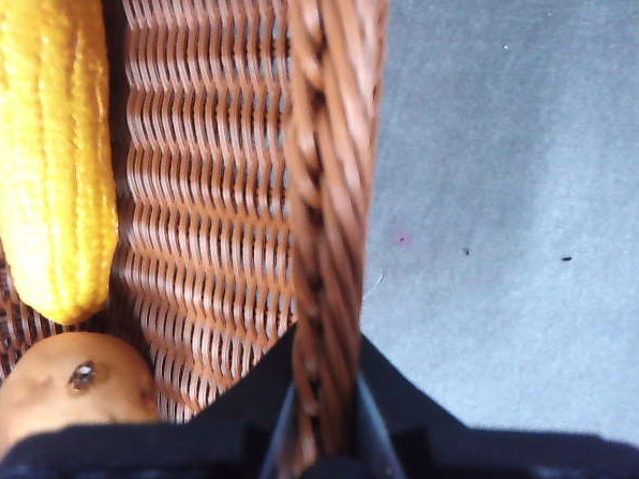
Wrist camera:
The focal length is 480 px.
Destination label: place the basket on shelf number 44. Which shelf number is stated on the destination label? 44
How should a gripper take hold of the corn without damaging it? Gently, around its middle
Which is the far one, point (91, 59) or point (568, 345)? It would be point (568, 345).
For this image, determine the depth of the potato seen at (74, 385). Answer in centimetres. 18 cm.
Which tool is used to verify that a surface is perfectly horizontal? A spirit level
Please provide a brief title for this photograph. Produce in a Woven Basket
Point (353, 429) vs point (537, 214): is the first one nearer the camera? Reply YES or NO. YES.
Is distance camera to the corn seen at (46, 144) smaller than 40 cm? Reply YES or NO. YES.
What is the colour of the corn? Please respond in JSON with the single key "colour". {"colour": "yellow"}
